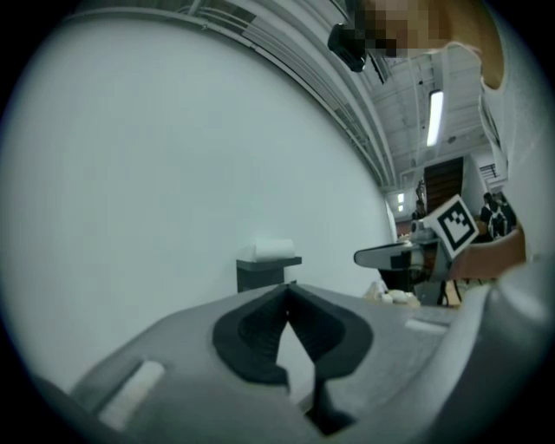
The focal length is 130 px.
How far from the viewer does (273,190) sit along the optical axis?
0.468 m

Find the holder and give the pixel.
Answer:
(263, 272)

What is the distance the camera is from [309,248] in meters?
0.531

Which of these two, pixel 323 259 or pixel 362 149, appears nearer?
pixel 323 259

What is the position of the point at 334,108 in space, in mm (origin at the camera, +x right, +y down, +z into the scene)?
(643, -1308, 1189)

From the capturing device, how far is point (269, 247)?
1.078 feet

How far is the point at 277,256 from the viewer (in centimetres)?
32.7

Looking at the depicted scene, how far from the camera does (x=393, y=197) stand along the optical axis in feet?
11.272

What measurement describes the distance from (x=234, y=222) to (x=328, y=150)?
95.8cm

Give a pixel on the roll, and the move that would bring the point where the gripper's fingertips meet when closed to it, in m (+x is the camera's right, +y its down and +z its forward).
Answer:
(272, 251), offset (-0.025, 0.025, 0.217)

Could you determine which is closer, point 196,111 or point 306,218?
point 196,111

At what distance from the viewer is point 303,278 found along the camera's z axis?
1.540ft

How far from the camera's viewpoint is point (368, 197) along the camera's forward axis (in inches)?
61.72

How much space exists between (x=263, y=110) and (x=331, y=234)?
737 millimetres

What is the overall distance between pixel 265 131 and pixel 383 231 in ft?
8.687

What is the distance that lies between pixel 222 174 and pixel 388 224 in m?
3.946

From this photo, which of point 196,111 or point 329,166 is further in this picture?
point 329,166

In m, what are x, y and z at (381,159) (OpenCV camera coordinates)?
(1.859, -1.094, 1.889)

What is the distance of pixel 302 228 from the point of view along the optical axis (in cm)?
52.7
